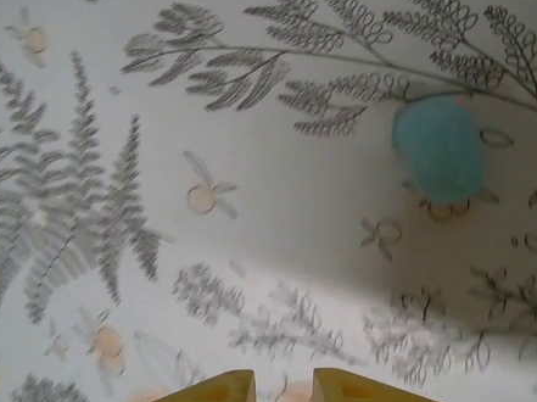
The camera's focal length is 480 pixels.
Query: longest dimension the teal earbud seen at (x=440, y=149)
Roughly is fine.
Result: ~2 cm.
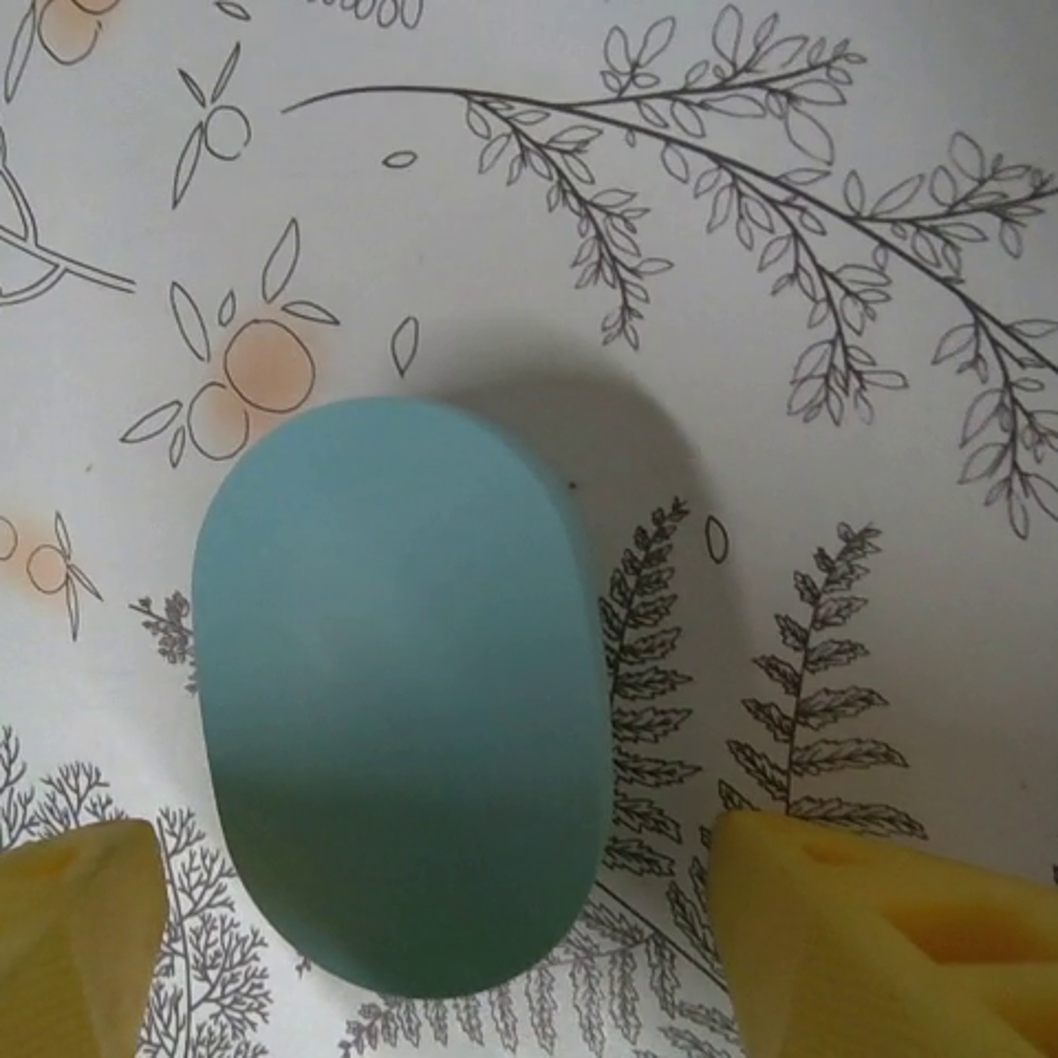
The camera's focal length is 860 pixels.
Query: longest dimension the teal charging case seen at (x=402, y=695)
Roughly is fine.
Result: ~6 cm.
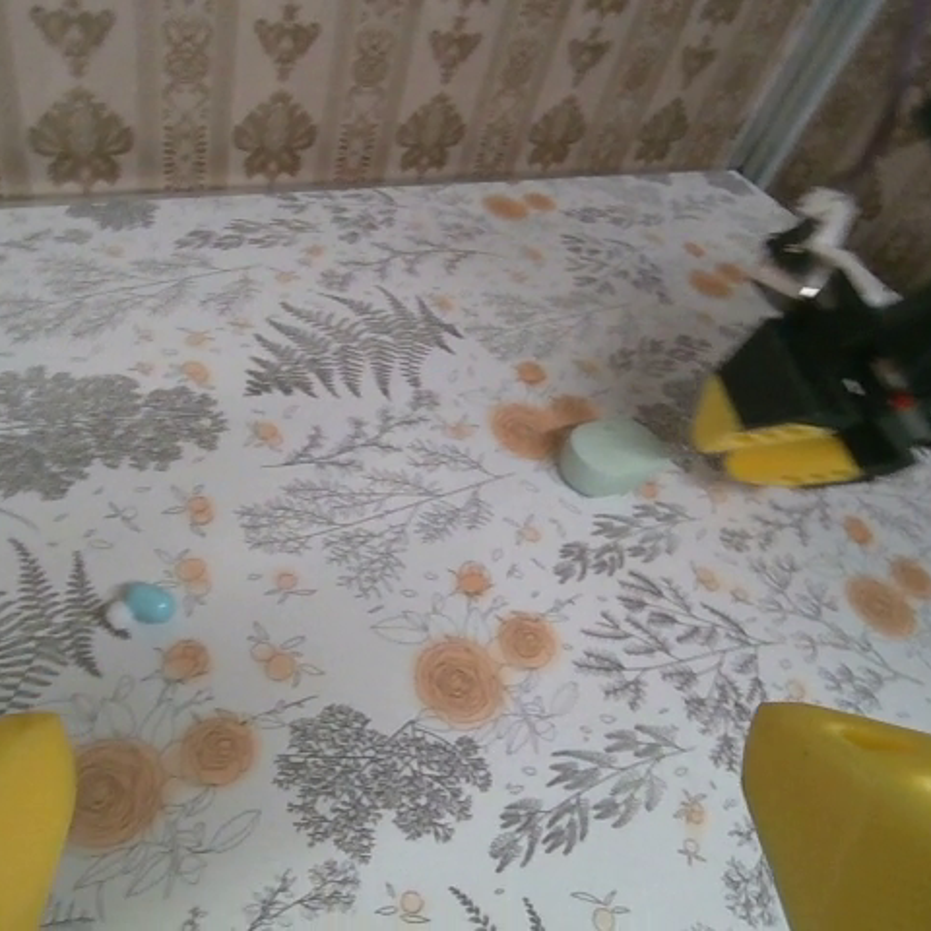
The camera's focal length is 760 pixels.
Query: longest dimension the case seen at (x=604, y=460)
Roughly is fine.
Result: ~6 cm.
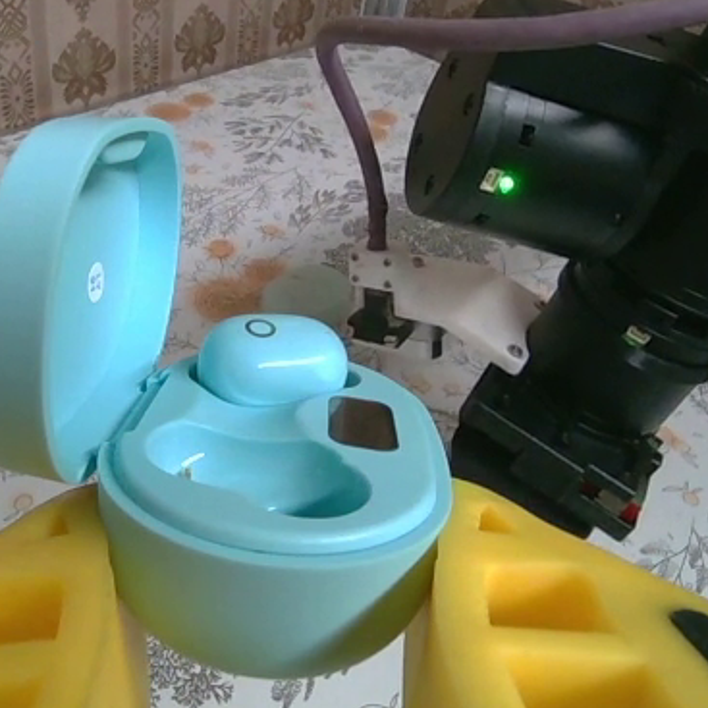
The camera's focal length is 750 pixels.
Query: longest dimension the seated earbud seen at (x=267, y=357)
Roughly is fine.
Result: ~2 cm.
